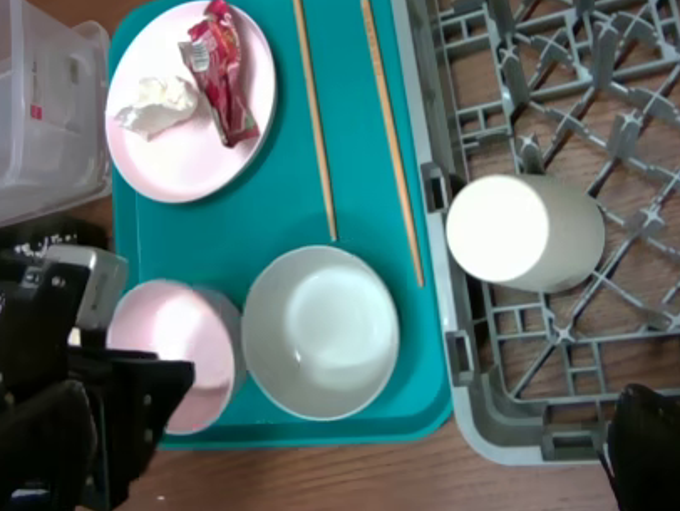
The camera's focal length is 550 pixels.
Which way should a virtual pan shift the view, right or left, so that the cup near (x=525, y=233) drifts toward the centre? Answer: right
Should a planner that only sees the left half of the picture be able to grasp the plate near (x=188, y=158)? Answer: yes
